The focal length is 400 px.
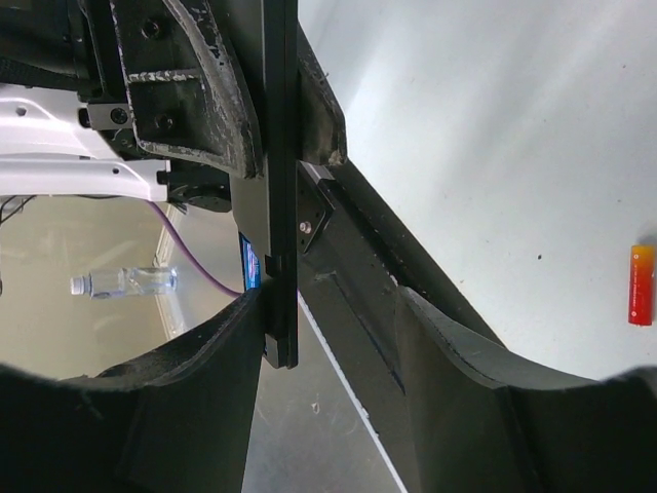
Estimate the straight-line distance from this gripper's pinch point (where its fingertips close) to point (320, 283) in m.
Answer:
0.287

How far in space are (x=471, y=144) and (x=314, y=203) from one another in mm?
187

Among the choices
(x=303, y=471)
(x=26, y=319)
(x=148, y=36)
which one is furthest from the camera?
(x=26, y=319)

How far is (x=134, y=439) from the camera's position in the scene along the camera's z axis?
0.056m

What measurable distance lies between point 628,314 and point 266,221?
0.212 metres

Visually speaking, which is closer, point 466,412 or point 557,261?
point 466,412

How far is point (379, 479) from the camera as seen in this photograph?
0.372 metres

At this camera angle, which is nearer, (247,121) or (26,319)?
(247,121)

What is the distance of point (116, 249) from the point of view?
116.5 centimetres

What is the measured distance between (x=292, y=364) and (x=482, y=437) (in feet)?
0.286

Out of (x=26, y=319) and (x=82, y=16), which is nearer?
(x=82, y=16)

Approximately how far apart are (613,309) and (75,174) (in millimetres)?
402

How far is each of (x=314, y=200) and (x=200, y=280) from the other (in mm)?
388

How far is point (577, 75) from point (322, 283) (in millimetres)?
288

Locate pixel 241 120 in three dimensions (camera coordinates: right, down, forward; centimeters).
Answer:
(-2.0, -2.8, 8.6)

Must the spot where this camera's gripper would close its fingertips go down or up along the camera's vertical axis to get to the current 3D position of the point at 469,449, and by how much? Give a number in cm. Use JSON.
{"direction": "down", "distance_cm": 1.7}

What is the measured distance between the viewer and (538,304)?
261mm

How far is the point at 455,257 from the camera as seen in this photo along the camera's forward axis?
31.1 centimetres

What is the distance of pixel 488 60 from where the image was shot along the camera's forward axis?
28.5 centimetres

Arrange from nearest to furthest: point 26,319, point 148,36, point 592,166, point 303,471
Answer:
point 148,36 < point 592,166 < point 303,471 < point 26,319

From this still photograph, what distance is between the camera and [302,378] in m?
0.470

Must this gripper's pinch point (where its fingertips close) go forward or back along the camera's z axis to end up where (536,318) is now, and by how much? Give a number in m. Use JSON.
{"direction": "forward", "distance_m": 0.113}

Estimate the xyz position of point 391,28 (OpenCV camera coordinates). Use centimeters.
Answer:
(5.3, -19.7, 35.6)

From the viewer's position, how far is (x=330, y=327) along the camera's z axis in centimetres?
42.5

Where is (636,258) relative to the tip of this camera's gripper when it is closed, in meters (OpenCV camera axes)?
(0.164, -0.012, 0.062)

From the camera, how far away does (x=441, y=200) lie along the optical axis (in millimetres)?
319

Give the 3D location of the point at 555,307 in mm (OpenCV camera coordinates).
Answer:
(142, 37, 253)
